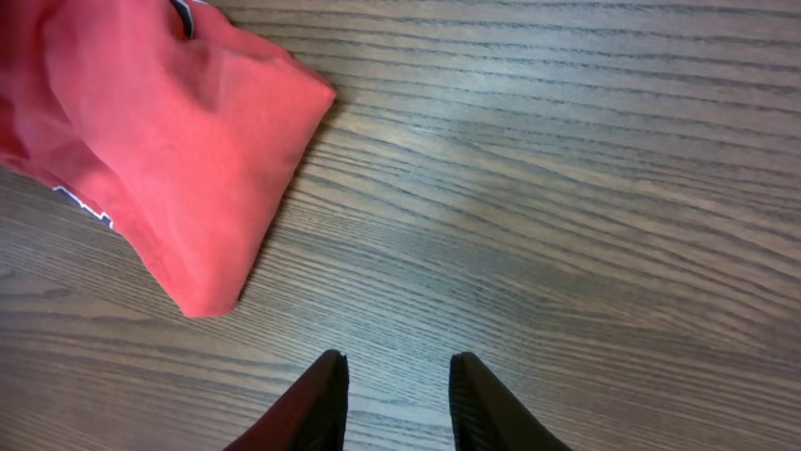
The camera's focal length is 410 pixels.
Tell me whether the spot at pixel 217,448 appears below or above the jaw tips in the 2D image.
Below.
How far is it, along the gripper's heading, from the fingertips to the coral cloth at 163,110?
164 mm.
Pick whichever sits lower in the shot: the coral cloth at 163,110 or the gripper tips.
The gripper tips.
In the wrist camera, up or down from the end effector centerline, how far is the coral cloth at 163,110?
Up 34 mm.
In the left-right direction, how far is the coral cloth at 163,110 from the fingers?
Left 135 mm.
